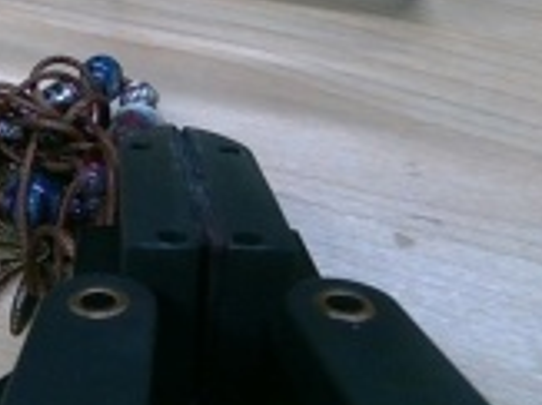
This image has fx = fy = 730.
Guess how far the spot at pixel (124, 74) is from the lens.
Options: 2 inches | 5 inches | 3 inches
5 inches
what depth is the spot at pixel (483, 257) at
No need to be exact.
5 inches
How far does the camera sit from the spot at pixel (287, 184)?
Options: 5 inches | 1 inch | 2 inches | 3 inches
5 inches
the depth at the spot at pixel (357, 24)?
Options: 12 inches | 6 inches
6 inches
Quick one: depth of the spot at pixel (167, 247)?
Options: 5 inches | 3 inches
3 inches
